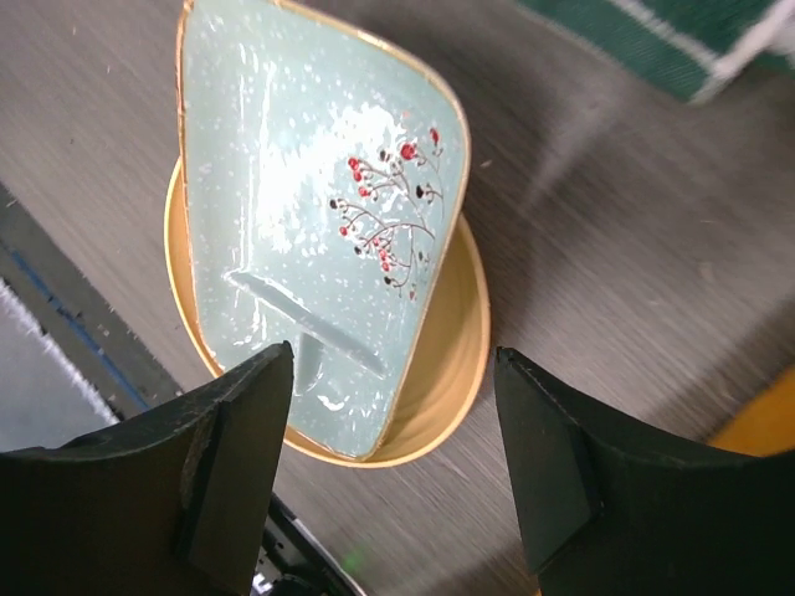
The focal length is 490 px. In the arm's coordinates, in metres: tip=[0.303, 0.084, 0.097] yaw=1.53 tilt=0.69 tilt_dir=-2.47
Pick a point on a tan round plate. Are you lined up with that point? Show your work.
Tan round plate: at (449, 365)
Where the gripper would land if lowered straight down: (469, 289)
Offset right in the picture: about -0.011 m
Offset up in the picture: about -0.045 m
Picture right, in the arm's axes = (cos(yaw), sin(yaw)) = (cos(1.53), sin(1.53)) = (0.041, 0.999)
Picture up, in the arm's axes = (-sin(yaw), cos(yaw)) = (-0.999, 0.041)
Move = offset right * picture right + offset up * picture up = -0.011 * (0.041, 0.999) + (-0.045) * (-0.999, 0.041) = (0.045, -0.013) m
Target = tip + move = (0.303, 0.084) + (0.045, -0.013) = (0.348, 0.071) m
Length of the move = sqrt(0.045^2 + (-0.013)^2) = 0.047 m
Lined up (within 0.02 m)? 0.047 >= 0.02, so no
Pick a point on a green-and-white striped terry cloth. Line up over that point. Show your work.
Green-and-white striped terry cloth: at (688, 46)
Where the gripper would land if lowered straight down: (469, 289)
Offset right in the picture: about 0.064 m
Offset up in the picture: about 0.090 m
Picture right, in the arm's axes = (cos(yaw), sin(yaw)) = (cos(1.53), sin(1.53)) = (0.041, 0.999)
Picture up, in the arm's axes = (-sin(yaw), cos(yaw)) = (-0.999, 0.041)
Move = offset right * picture right + offset up * picture up = 0.064 * (0.041, 0.999) + 0.090 * (-0.999, 0.041) = (-0.087, 0.068) m
Target = tip + move = (0.303, 0.084) + (-0.087, 0.068) = (0.216, 0.152) m
Length of the move = sqrt((-0.087)^2 + 0.068^2) = 0.110 m
Lined up before the move (within 0.02 m)? 0.110 >= 0.02, so no
